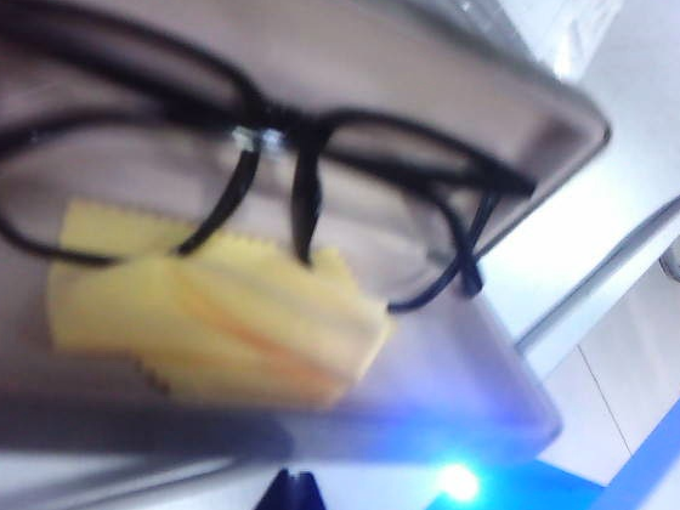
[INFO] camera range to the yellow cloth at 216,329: 135 mm.
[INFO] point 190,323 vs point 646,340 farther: Point 646,340.
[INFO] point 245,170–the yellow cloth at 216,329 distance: 41 mm.
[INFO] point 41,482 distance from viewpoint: 135 mm.
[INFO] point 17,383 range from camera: 121 mm.
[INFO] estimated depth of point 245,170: 144 mm.
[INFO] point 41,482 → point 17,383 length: 31 mm.
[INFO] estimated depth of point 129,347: 129 mm.
